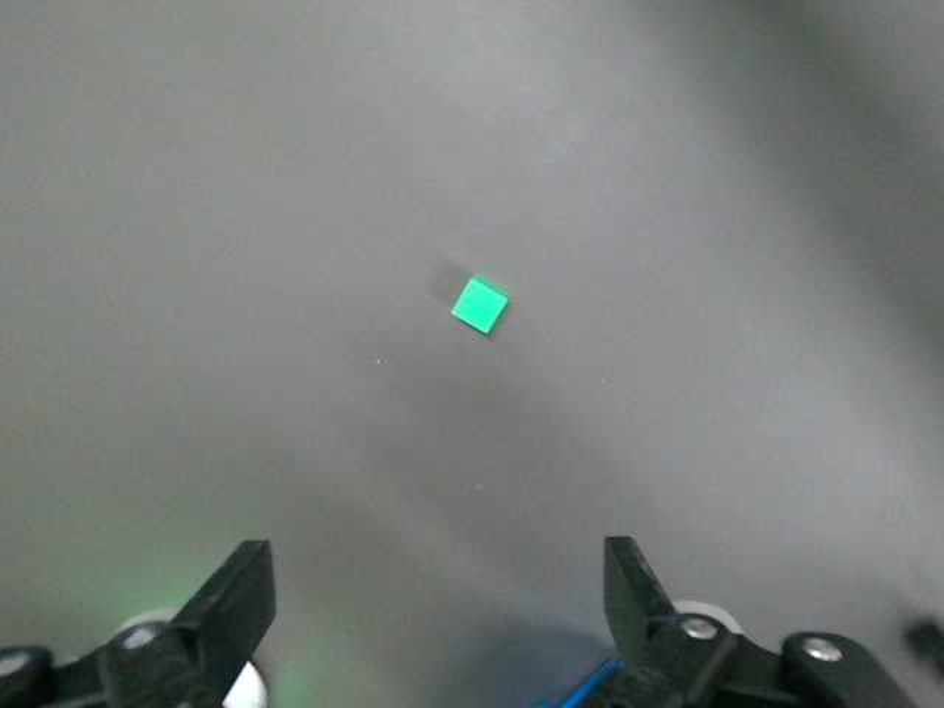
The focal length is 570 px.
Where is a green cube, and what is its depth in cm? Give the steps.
Pixel: (480, 303)
Edges: (469, 323), (492, 285)
Apparent span = √((492 − 469)² + (323 − 285)²) = 44 px
True span ≈ 3.8 cm
Distance = focal length × true span / apparent span = 570 × 3.8 / 44 = 49.2 cm
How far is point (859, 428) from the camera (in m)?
0.53
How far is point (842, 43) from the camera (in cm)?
44.3
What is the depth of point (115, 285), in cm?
54.3
